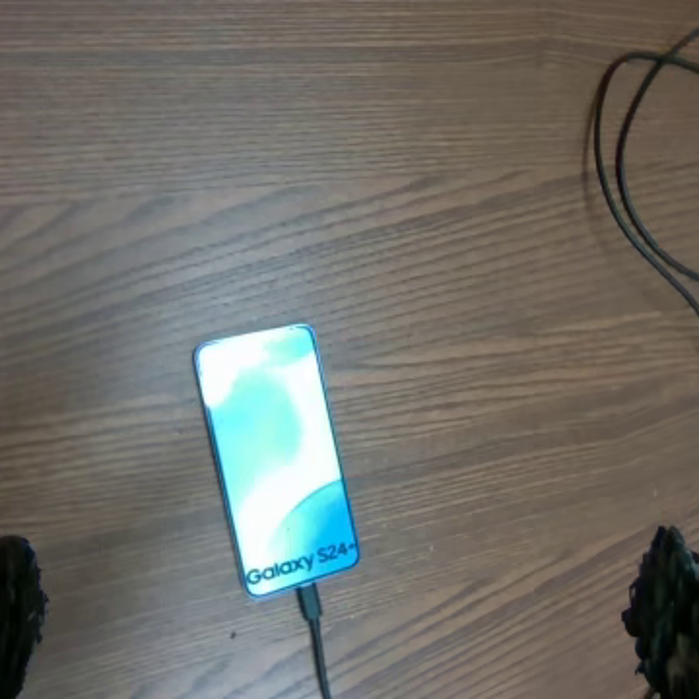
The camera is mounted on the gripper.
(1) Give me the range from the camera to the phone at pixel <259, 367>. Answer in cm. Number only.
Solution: 38.9
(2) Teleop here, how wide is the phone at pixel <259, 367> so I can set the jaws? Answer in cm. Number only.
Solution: 7.3
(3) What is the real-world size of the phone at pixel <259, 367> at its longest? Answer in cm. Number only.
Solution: 15.7
